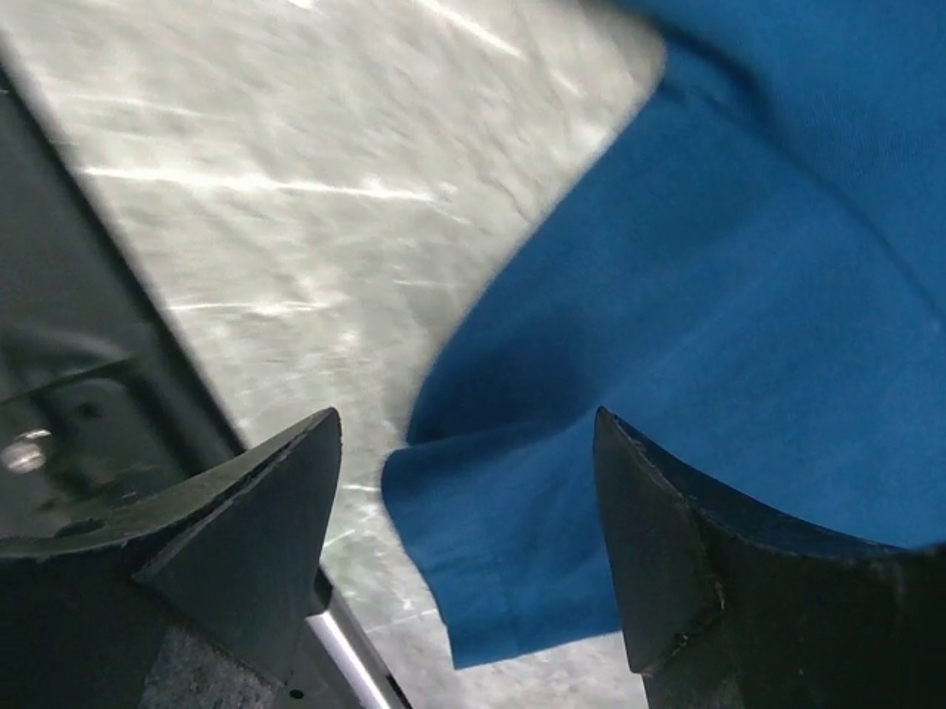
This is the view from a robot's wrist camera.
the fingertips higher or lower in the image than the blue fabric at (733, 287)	lower
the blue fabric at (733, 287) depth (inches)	6
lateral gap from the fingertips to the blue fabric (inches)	3 right
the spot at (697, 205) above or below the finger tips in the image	above
